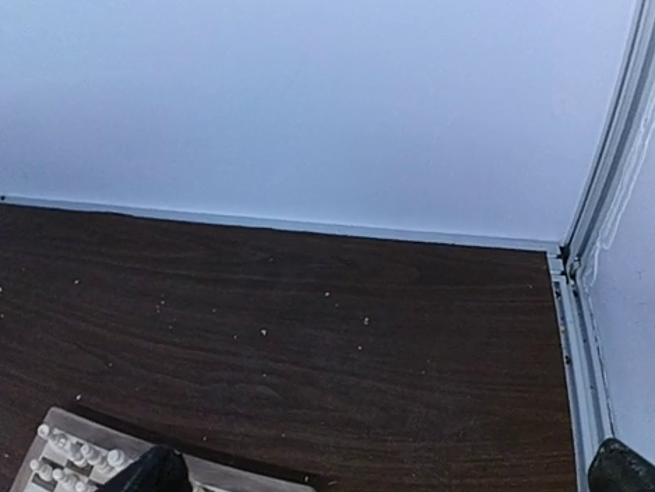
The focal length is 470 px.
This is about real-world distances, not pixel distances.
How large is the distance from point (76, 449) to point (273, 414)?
0.201 meters

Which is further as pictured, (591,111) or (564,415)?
(591,111)

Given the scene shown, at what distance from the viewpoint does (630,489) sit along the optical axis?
0.070 meters

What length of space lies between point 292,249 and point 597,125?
0.399 m

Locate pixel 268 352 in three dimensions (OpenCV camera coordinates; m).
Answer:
(-0.063, 0.113, 0.493)

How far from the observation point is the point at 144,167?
64.0 centimetres

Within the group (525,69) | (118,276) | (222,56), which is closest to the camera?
(525,69)

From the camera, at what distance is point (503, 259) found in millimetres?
563

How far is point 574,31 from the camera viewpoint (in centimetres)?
39.9

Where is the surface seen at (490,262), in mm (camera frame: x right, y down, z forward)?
(201, 21, 562)

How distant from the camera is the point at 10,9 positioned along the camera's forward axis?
1.617 feet

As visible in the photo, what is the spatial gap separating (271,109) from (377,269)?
228 millimetres

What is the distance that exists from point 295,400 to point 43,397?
0.291m

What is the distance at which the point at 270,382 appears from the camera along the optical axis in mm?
468

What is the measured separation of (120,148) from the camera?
0.626 m

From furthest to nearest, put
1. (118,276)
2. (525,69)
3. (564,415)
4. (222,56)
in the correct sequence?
(118,276) > (222,56) > (525,69) > (564,415)

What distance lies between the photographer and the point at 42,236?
652 millimetres

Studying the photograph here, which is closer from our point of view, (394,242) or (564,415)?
(564,415)

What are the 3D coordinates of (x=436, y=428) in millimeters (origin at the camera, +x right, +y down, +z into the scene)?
(99, 173, 418)

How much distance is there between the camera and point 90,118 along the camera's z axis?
0.599 meters

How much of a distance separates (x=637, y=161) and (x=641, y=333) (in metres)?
0.189

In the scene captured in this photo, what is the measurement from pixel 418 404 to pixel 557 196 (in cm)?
31.3

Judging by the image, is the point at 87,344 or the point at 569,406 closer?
the point at 569,406
